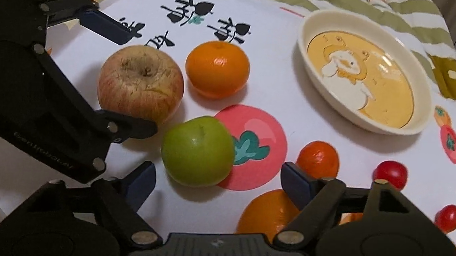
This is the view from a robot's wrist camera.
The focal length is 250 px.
**Question:** If the gripper were directly over the reddish apple at (140,84) but should be over the orange at (218,69), which way should it shift to correct the error, right or left?
**Answer:** right

**Question:** Camera's view: is rightward or leftward the way to push the orange at (218,69) so it ends up touching the reddish apple at (140,84)?
**Answer:** leftward

